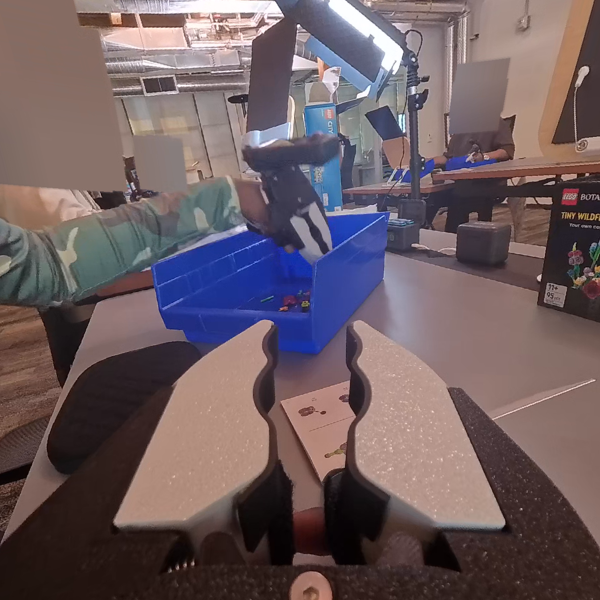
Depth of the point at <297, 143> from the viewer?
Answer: It's roughly 43.2 centimetres from the lens.
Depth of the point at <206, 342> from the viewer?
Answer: It's roughly 44.3 centimetres from the lens.
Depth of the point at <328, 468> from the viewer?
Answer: It's roughly 22.3 centimetres from the lens.
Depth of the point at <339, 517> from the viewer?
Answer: It's roughly 18.4 centimetres from the lens.
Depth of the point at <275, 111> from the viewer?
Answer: It's roughly 133.9 centimetres from the lens.
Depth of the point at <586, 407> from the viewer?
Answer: It's roughly 24.3 centimetres from the lens.
